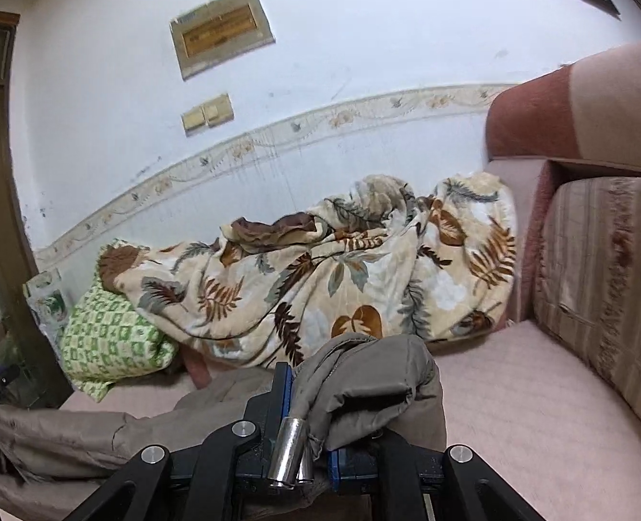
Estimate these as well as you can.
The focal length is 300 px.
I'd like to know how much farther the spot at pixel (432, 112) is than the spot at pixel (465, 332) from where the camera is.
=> approximately 10.0in
